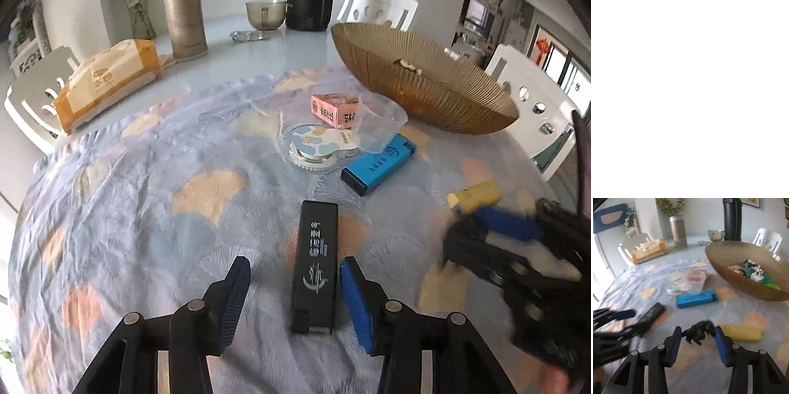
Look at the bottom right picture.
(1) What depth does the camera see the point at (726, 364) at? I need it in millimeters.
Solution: Roughly 55 mm from the viewpoint.
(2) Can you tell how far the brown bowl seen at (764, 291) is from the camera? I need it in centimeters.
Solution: Estimated at 10.4 cm.
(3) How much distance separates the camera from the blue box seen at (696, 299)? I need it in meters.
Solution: Maybe 0.175 m.
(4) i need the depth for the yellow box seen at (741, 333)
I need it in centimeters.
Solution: The camera is 11.6 cm from the yellow box seen at (741, 333).
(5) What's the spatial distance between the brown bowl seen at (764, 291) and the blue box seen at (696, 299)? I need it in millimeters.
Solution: About 119 mm apart.
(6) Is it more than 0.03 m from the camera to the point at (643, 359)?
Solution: yes
